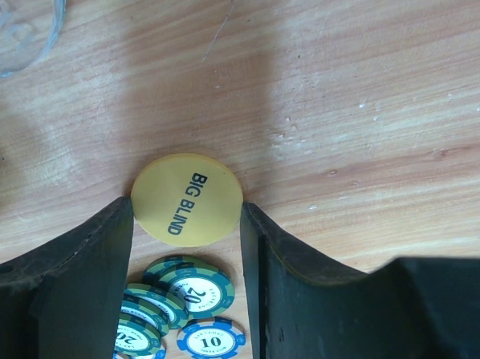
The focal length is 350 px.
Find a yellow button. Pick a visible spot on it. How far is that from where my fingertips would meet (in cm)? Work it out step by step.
Where the fingertips would meet: pixel (186, 206), depth ≈ 14.9 cm
Yellow button: pixel (187, 196), depth ≈ 14.2 cm
Ahead = object depth - fingertip depth = 14.2 - 14.9 = -0.7 cm
Right of the fingertips ≈ 0.1 cm
Down from the fingertips ≈ -0.5 cm
Total distance = sqrt(ahead^2 + right^2 + down^2) = sqrt((-0.7)^2 + 0.1^2 + (-0.5)^2) = 0.9 cm
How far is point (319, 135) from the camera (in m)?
0.131
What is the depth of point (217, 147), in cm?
13.5
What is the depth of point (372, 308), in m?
0.038
